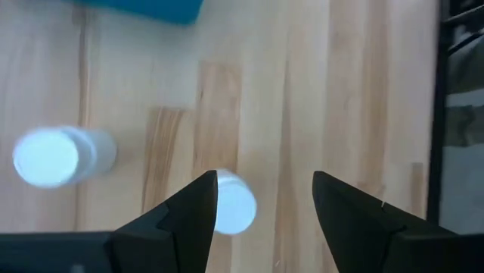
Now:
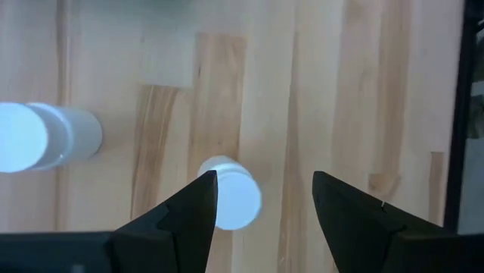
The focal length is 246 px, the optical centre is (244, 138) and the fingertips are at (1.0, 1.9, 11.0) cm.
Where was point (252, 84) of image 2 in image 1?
[248, 105]
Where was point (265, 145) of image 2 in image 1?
[260, 159]
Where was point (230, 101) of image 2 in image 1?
[229, 120]
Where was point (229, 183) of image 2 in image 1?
[228, 195]
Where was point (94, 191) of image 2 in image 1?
[109, 201]
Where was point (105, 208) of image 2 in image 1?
[119, 217]
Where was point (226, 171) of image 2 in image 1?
[225, 183]
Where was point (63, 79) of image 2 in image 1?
[84, 103]
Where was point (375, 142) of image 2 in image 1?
[360, 154]
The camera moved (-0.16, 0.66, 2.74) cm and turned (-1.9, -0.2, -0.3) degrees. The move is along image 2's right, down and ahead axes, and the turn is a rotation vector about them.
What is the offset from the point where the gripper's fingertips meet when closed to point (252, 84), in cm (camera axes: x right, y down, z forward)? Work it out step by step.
Same point in image 1: (248, 105)
Lens distortion: small
With the camera's turn undone = (248, 105) rotated by (1.9, 0.2, 0.3) degrees = (249, 97)
Parallax in y = 97 - 84 = 13 px
Pixels from centre = 97 - 138 = -41 px
Depth = (focal length * move down - pixels from centre * move ahead) / parallax = (246 * 0.66 - (-41) * 2.74) / 13 = (162.36 - (-112.34)) / 13 = 274.7 / 13 = 21.1 cm
Right of the camera = (x - centre x) * depth / focal length = (252 - 244) * 21.1 / 246 = 0.7 cm
Down from the camera = (y - centre y) * depth / focal length = (84 - 138) * 21.1 / 246 = -4.6 cm
From the fingertips = (right, down, depth) - fingertips = (0.7, -4.6, 21.1) - (1.0, 1.9, 11.0) = (-0.3, -6.5, 10.1) cm
Between the fingers? no
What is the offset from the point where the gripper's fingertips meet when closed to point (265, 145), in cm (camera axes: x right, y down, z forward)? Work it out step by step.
Same point in image 1: (260, 159)
Lens distortion: small
With the camera's turn undone = (260, 159) rotated by (1.9, 0.2, 0.3) degrees = (261, 151)
Parallax in y = 151 - 145 = 6 px, too small to triangulate
Depth ~ 22.2 cm
Right of the camera = (x - centre x) * depth / focal length = (265 - 244) * 22.2 / 246 = 1.9 cm
Down from the camera = (y - centre y) * depth / focal length = (145 - 138) * 22.2 / 246 = 0.6 cm
From the fingertips = (right, down, depth) - fingertips = (1.9, 0.6, 22.2) - (1.0, 1.9, 11.0) = (0.9, -1.3, 11.2) cm
Between the fingers? no
